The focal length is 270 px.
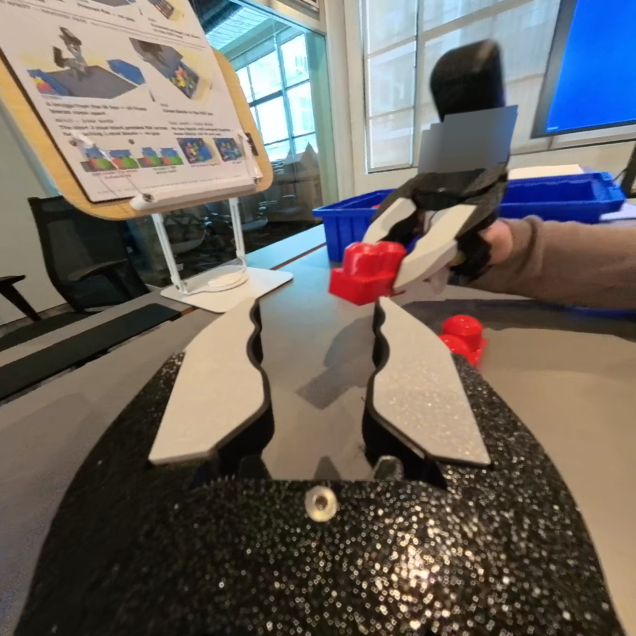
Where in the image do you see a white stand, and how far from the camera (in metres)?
(223, 285), 0.480 metres

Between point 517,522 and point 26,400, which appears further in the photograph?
point 26,400

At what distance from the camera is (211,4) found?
126.73 inches

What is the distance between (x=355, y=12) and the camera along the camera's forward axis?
3356mm

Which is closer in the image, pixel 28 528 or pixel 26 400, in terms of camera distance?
pixel 28 528

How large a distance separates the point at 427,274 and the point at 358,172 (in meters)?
4.692

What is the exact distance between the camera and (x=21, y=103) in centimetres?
28.4

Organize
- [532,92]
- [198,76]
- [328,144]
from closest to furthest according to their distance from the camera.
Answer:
[198,76], [532,92], [328,144]

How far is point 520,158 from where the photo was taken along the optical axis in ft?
10.085

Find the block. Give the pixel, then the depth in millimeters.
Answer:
(361, 275), 187 millimeters

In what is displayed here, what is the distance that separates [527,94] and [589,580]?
4.353 metres

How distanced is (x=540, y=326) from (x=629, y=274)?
0.077 m

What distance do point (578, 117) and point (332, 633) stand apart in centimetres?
296.6

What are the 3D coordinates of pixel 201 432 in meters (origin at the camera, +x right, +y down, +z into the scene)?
(-0.029, 0.028, 0.066)

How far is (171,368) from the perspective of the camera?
0.275ft

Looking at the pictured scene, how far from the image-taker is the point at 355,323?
1.079ft

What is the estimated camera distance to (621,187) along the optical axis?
1.983m

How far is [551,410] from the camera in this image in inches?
7.48

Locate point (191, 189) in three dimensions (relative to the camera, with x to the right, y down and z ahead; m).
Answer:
(-0.185, -0.188, 0.390)
